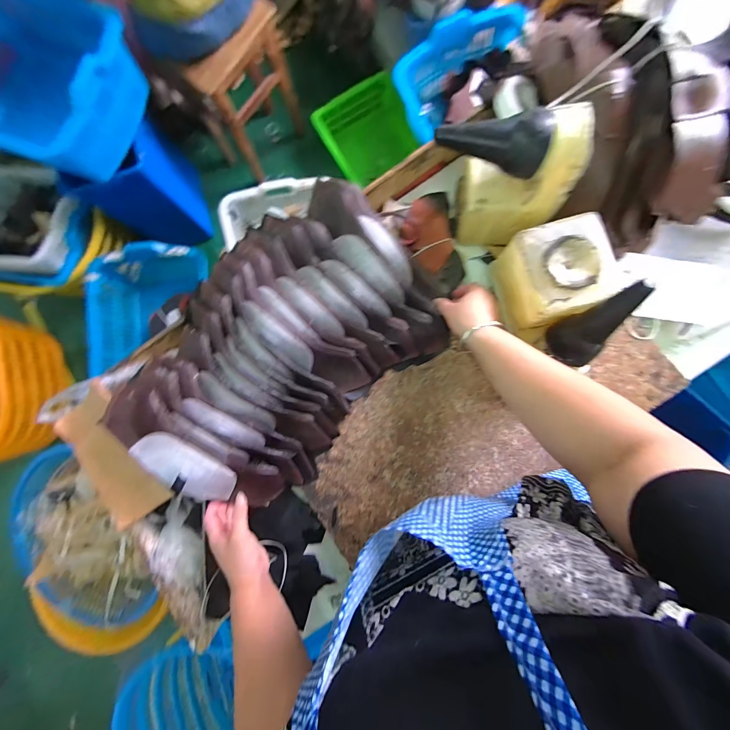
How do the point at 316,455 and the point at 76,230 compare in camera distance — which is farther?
the point at 76,230

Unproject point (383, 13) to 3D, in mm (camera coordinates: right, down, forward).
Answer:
(60, -1153, 1032)

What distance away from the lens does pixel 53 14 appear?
98.4cm

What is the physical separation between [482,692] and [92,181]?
1.32m

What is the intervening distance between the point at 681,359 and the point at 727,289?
117 mm

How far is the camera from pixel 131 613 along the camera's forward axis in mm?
913

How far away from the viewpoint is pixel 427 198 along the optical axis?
57.2 centimetres

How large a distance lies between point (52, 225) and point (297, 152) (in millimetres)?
920

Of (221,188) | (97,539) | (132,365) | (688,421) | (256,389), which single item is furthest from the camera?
(221,188)

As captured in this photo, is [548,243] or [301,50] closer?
[548,243]

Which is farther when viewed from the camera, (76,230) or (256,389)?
(76,230)

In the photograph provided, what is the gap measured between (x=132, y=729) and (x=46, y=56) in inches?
80.56

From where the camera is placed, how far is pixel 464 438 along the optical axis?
0.51 m

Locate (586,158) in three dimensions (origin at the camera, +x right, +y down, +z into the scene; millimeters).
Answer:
(255, -238, 361)

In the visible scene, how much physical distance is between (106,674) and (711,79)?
8.241 feet

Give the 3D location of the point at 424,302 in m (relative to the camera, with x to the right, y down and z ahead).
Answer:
(0.094, -0.098, 0.495)

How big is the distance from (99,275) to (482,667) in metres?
1.33

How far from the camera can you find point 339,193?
17.94 inches

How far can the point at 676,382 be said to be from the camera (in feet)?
1.60

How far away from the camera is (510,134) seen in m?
0.36

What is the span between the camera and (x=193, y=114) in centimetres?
134.4

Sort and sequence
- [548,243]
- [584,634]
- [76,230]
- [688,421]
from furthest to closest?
[76,230], [688,421], [548,243], [584,634]

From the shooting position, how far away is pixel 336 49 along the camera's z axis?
1379 mm
